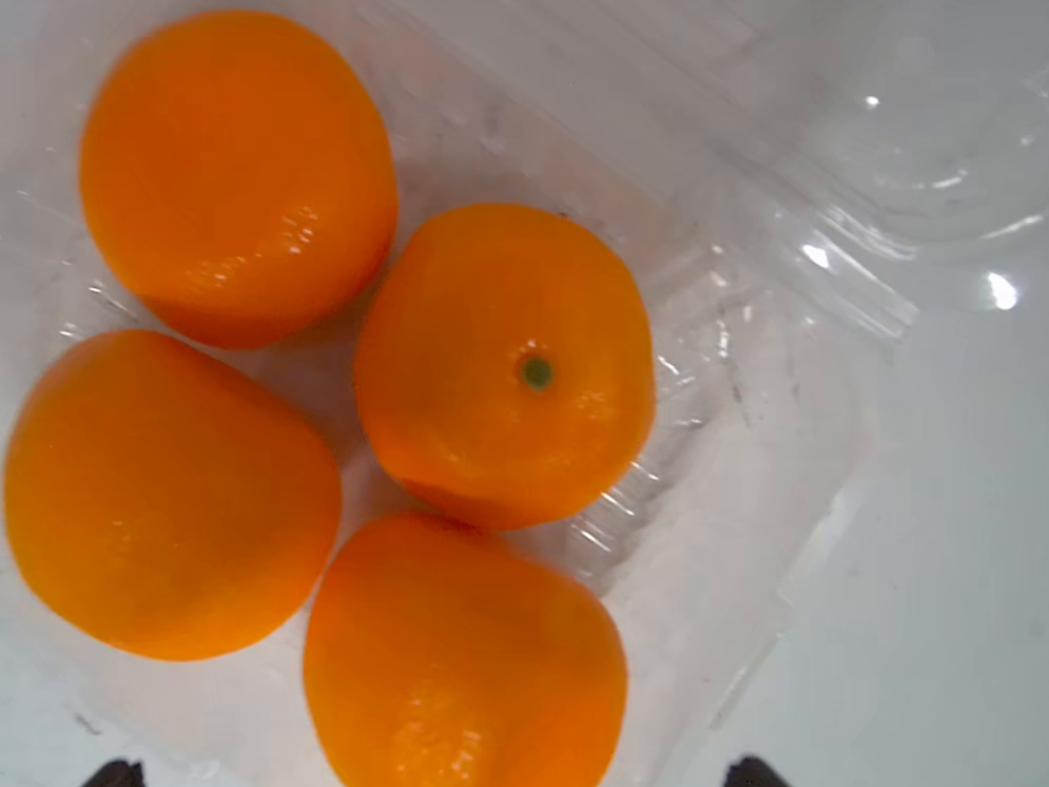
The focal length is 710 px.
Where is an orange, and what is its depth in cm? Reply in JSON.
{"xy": [238, 173], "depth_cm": 15.4}
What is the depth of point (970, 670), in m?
0.21
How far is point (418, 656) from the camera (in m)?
0.14
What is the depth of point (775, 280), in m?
0.21
